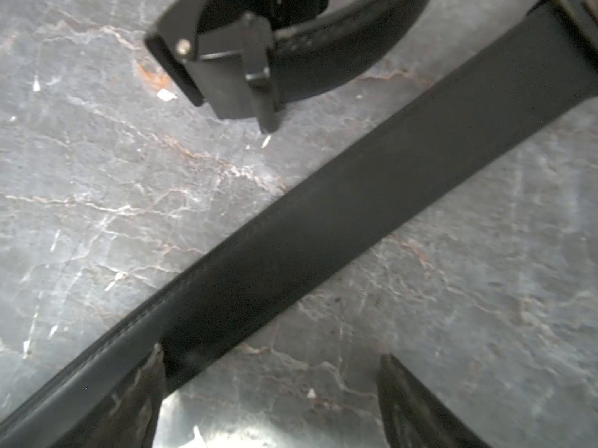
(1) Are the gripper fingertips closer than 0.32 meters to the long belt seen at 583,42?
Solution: yes
